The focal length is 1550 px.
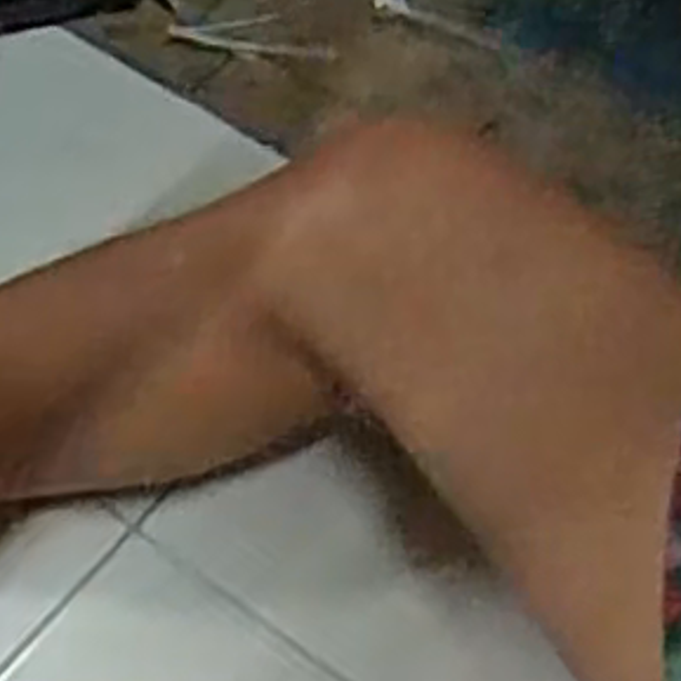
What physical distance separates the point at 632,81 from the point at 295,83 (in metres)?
0.195

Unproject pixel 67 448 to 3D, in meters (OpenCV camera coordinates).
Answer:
(-0.113, 0.044, 0.670)

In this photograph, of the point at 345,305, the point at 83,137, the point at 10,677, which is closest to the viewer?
the point at 345,305

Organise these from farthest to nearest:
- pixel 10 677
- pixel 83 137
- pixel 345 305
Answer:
pixel 83 137, pixel 10 677, pixel 345 305

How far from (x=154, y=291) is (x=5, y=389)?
70mm

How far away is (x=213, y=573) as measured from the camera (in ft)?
2.345

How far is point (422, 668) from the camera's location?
0.689 meters

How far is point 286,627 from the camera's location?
0.700 meters

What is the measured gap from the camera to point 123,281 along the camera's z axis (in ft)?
2.151

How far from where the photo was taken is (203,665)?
2.273 feet

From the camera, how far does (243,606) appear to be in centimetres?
70.6

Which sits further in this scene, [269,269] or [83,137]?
[83,137]

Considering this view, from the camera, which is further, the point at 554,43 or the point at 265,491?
the point at 554,43

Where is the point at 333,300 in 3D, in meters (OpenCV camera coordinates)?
(-0.003, -0.016, 0.622)

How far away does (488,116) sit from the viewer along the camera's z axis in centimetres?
87.1

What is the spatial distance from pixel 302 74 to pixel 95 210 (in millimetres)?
139

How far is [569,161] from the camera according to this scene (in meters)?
0.859

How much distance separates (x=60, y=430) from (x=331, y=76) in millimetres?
308

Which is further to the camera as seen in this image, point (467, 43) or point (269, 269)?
point (467, 43)

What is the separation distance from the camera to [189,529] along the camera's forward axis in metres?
0.724

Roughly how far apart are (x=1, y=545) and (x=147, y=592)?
3.39 inches

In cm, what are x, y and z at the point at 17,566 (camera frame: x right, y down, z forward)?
(-14.7, 10.2, 74.9)

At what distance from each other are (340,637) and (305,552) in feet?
0.141
